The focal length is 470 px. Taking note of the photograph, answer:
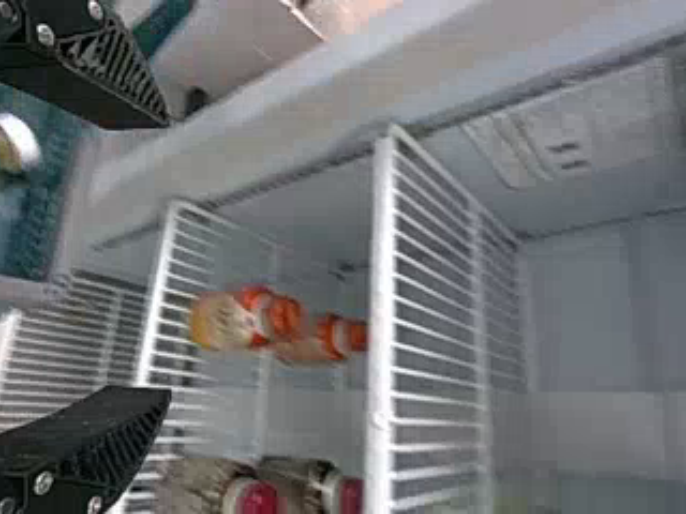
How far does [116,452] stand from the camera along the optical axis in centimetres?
13.7

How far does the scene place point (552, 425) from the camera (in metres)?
0.534

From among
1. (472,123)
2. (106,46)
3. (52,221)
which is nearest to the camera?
(106,46)

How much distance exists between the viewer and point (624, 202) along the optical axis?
19.53 inches

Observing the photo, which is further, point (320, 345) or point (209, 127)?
point (320, 345)

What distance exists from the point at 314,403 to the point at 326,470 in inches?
8.69

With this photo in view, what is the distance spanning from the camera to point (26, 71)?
0.424 ft

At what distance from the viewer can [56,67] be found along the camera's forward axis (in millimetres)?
129

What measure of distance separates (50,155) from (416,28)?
0.820 ft

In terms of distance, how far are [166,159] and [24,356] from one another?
1.825ft

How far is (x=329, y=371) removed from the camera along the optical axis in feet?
2.454

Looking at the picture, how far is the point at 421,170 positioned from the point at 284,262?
353 mm

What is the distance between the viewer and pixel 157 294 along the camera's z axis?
50.1cm

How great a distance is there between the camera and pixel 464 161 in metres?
0.438

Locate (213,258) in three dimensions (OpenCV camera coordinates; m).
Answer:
(-0.187, 0.002, 0.670)

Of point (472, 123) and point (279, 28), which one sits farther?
point (279, 28)

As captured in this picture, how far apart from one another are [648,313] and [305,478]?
424 mm

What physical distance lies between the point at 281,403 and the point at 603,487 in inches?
18.57

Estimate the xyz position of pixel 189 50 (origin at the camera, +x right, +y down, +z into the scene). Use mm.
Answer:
(-437, -589, 1311)

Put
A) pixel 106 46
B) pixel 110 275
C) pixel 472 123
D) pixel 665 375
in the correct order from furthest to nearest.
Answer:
pixel 110 275
pixel 665 375
pixel 472 123
pixel 106 46

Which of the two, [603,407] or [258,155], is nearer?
[258,155]

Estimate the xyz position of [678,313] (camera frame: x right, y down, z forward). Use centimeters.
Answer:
(36.2, 6.1, 50.3)

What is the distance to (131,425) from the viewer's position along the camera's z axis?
0.484 ft
